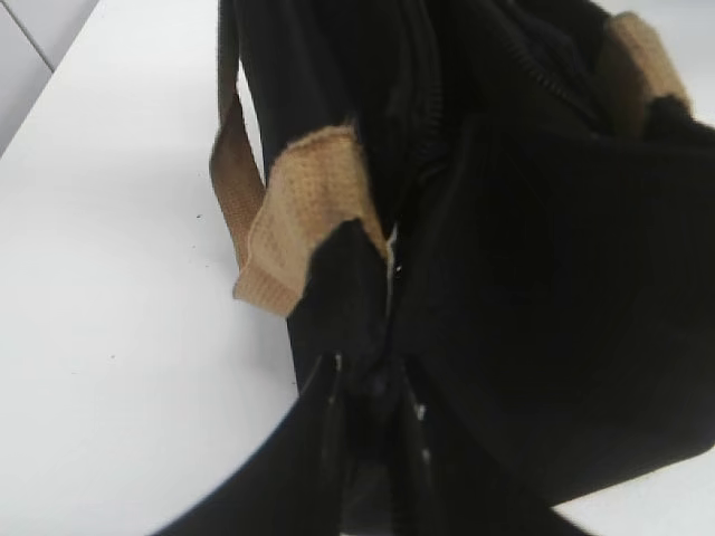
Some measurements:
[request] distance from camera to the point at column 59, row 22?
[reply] Estimated at 52.6 cm.
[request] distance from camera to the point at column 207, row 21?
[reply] Estimated at 49.7 cm.
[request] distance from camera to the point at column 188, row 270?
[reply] Estimated at 36.5 cm.
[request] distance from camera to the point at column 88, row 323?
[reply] Estimated at 35.2 cm.
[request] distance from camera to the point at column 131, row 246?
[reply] Estimated at 38.0 cm.
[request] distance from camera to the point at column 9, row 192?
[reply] Estimated at 41.5 cm.
